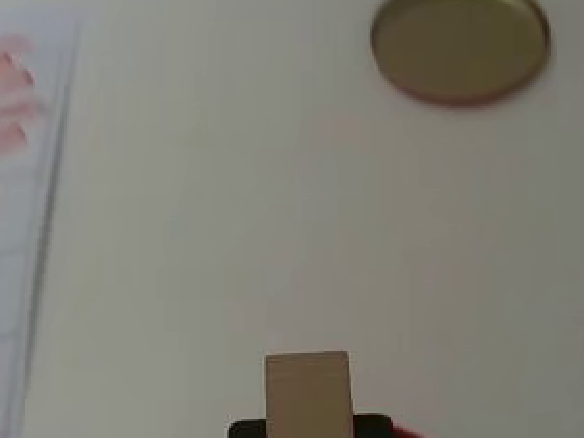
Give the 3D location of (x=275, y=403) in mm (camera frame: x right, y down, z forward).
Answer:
(-3, 37, 163)

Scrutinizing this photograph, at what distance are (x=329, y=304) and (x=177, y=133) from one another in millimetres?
90

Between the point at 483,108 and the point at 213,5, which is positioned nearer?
the point at 483,108

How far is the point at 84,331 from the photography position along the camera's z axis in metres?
0.260

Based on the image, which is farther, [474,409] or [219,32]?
[219,32]

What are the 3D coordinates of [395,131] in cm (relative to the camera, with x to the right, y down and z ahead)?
(3.7, -3.1, 28.9)

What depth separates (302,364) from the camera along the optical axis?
6.54 inches

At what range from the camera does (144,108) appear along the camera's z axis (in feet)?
1.010

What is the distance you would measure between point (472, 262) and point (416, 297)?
0.071 feet

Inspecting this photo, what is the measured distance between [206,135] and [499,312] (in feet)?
0.398

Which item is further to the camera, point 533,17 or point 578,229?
point 533,17

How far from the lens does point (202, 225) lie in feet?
0.908

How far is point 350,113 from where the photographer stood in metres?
0.295

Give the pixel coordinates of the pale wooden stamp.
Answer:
[308, 432]

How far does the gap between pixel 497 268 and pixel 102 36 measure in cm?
18.4

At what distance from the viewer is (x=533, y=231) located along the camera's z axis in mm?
261

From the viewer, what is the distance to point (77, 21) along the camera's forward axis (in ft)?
1.114

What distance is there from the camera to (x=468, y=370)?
0.778 feet
